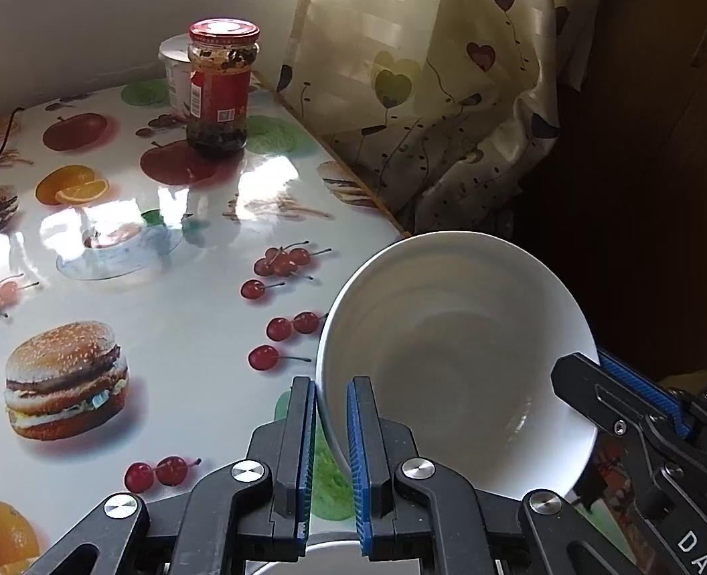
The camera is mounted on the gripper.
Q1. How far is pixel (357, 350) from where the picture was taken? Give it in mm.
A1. 145mm

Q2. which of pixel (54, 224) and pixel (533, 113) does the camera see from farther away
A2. pixel (533, 113)

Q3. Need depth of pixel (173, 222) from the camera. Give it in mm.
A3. 323mm

